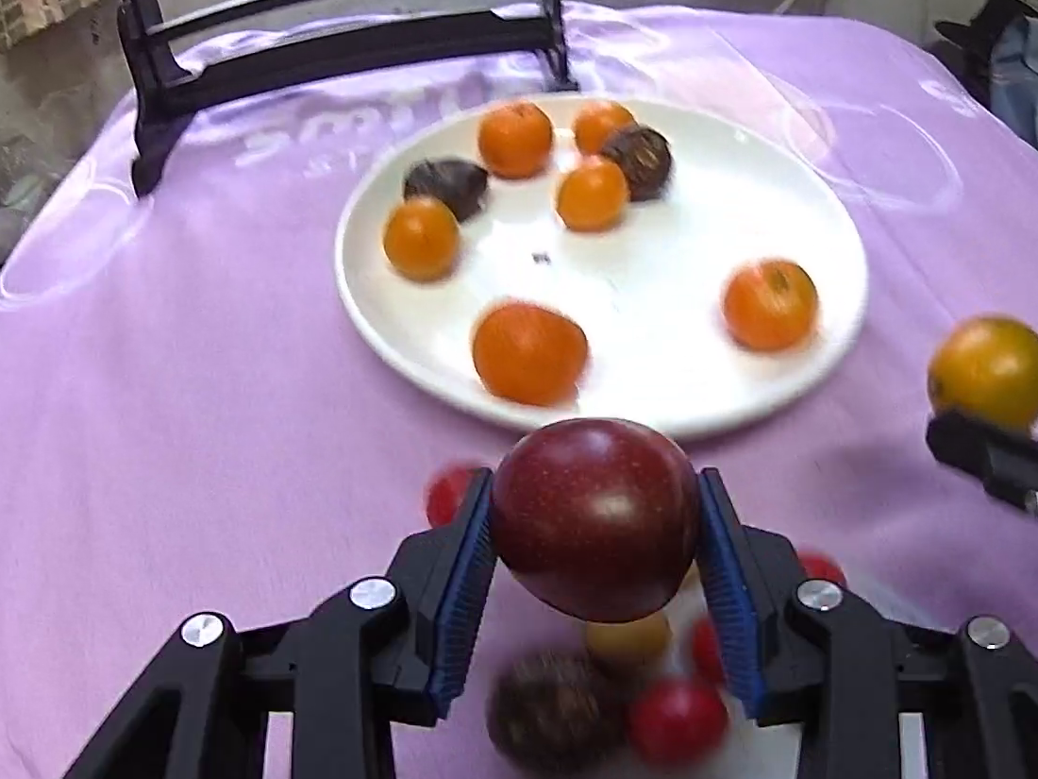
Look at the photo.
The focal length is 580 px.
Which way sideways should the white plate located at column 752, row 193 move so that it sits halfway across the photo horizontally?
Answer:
left
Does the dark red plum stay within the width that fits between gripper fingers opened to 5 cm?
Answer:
Yes.
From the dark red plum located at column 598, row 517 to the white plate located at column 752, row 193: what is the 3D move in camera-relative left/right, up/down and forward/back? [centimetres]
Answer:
right by 9, then up by 12, then forward by 24
